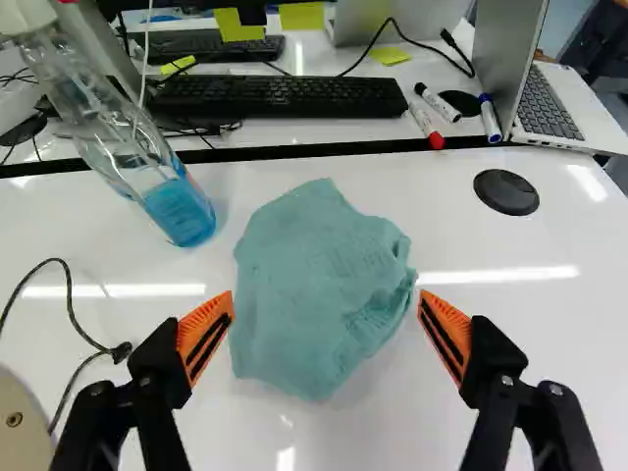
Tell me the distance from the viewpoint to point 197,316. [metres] It's about 0.142 metres away.
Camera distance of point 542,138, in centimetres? Somewhere near 37.2 centimetres.
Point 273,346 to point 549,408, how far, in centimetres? Estimated: 17.8 centimetres.
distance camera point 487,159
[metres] Maybe 0.376 metres.
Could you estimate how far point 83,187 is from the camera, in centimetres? I'd say 35.0 centimetres.
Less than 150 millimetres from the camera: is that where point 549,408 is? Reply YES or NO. YES
